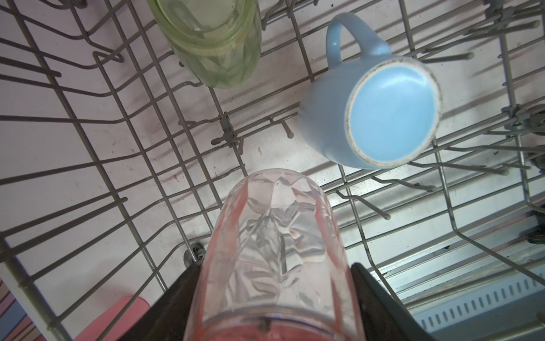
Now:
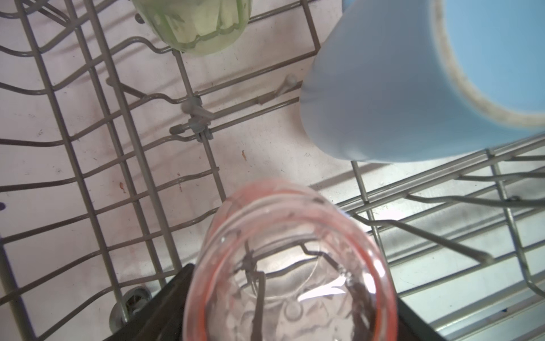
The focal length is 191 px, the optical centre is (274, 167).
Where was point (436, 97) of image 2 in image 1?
[348, 157]
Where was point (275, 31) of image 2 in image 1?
[279, 62]
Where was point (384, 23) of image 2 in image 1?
[330, 120]
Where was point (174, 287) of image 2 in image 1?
on the gripper
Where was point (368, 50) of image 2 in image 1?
[325, 127]
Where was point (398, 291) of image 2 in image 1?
[371, 237]
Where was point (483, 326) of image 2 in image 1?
[430, 257]
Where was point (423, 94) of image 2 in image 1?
[344, 155]
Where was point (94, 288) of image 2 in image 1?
[173, 243]
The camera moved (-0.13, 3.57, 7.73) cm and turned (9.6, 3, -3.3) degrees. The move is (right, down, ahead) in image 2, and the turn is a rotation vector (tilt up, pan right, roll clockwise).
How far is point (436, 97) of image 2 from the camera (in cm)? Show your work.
Same point in image 1: (348, 157)
Lens distortion: small
Without the rotation = (348, 157) rotated by (-9.6, -3, 3.3) degrees = (337, 193)
Disparity in x = 337 - 436 = -99 px
Pixels from centre = 337 - 274 = 63 px
Depth = (focal length * move right - pixels from centre * move ahead) / disparity = (191 * (-0.13) - 63 * 7.73) / (-99) = (-24.83 - 486.99) / (-99) = -511.82 / (-99) = 5.2 cm
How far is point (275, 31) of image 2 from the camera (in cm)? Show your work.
Same point in image 1: (279, 62)
Lens distortion: small, but non-square pixels can throw off triangulation
Estimated depth ~ 17.1 cm
